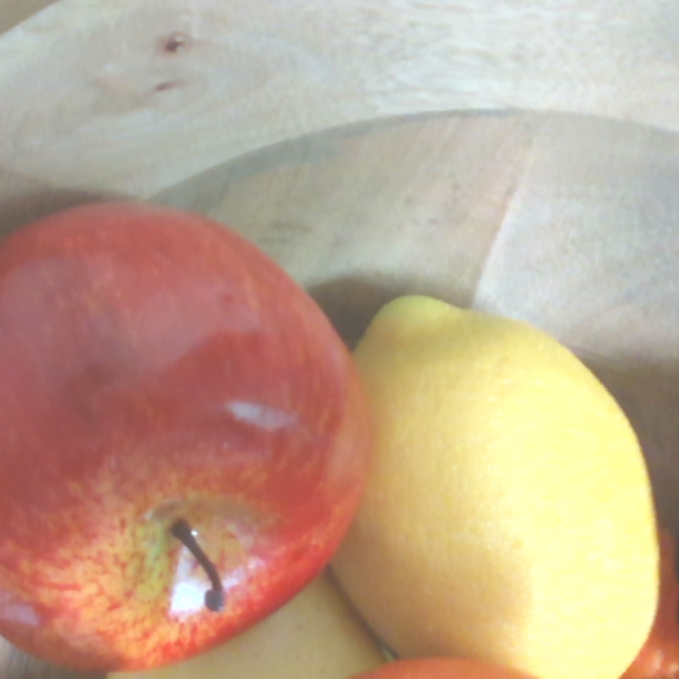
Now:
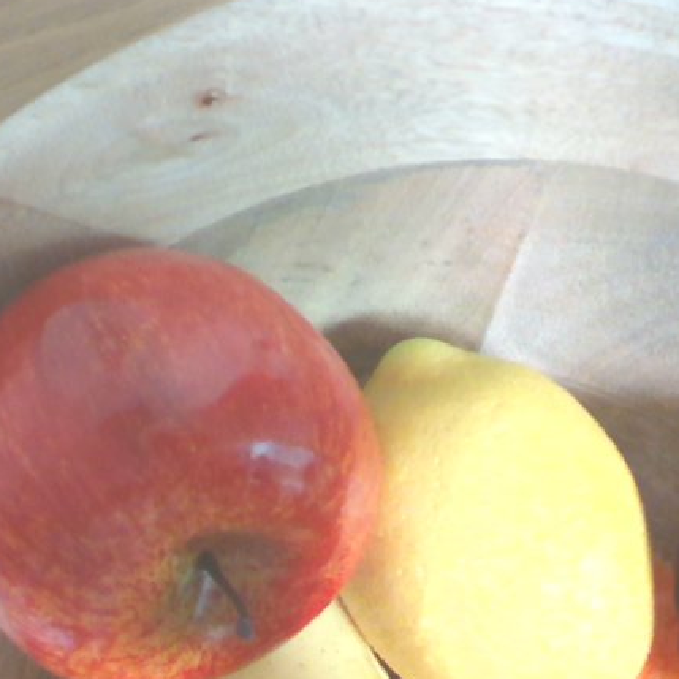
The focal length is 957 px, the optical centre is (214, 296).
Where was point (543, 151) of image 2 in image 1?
[532, 99]
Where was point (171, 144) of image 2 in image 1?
[134, 94]
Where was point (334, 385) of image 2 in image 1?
[307, 348]
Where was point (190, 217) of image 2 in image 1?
[158, 174]
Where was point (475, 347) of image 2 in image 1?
[467, 307]
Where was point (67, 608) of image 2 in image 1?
[24, 584]
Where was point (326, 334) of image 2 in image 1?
[309, 291]
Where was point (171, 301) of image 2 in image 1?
[131, 259]
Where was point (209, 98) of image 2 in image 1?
[174, 44]
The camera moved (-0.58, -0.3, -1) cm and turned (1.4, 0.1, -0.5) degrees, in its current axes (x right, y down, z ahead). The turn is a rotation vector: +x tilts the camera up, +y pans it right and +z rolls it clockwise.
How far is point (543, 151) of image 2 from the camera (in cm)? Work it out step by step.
Match in image 1: (532, 99)
Lens distortion: small
Corrected for the turn = (532, 99) rotated by (-1.4, -0.1, 0.5) degrees = (530, 126)
Shift in y = 126 - 151 = -25 px
Pixels from centre = 126 - 296 = -170 px
Depth = (focal length * move down - pixels from centre * move ahead) / shift = (957 * (-0.3) - (-170) * (-1)) / (-25) = (-287.1 - 170) / (-25) = -457.1 / (-25) = 18.3 cm
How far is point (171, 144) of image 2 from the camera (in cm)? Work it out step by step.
Match in image 1: (134, 94)
Lens distortion: small
Corrected for the turn = (134, 94) rotated by (-1.4, -0.1, 0.5) degrees = (134, 118)
Shift in x = 134 - 171 = -37 px
Pixels from centre = 134 - 214 = -80 px
Depth = (focal length * move right - pixels from centre * move ahead) / shift = (957 * (-0.58) - (-80) * (-1)) / (-37) = (-555.06 - 80) / (-37) = -635.06 / (-37) = 17.2 cm
